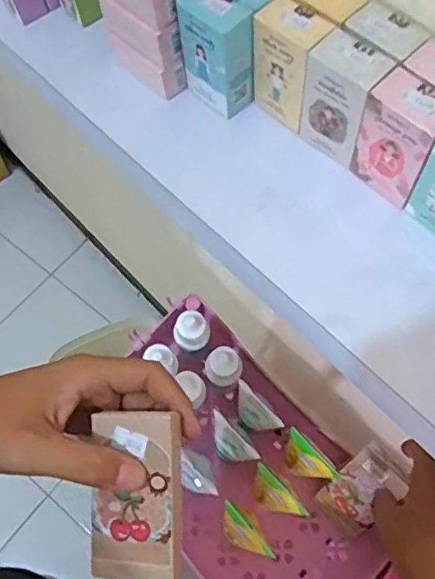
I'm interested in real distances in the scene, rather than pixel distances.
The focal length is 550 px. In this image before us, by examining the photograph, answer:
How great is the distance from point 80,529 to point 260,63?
117.2 cm

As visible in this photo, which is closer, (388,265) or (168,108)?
(388,265)

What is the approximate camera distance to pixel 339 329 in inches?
13.91

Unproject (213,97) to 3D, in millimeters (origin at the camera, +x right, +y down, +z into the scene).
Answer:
(-3, -143, 408)

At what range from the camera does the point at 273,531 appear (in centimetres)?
53.7

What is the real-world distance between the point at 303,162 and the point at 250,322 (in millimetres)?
634

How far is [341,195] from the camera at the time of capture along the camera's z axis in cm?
38.8

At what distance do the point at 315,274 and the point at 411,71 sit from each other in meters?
0.136

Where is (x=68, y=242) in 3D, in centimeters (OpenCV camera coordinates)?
(-40.1, -12.8, 149.3)

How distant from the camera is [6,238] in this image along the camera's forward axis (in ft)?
4.867

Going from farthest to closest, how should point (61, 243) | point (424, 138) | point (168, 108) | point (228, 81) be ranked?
point (61, 243), point (168, 108), point (228, 81), point (424, 138)

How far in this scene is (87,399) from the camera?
32.9cm

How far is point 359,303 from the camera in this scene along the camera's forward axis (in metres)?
0.359

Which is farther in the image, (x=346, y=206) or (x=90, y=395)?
(x=346, y=206)

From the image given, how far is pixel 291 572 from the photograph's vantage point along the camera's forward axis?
1.715 ft

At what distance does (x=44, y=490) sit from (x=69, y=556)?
0.496 ft

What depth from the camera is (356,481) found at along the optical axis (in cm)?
49.9

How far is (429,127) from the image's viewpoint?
30.8 centimetres

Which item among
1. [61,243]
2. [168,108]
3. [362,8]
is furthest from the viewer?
[61,243]

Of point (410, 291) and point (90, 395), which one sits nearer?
point (90, 395)

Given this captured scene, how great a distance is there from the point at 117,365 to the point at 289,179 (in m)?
0.181

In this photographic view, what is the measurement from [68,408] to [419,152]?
253 millimetres

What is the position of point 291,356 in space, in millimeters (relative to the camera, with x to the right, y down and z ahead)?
(122, 111, 927)
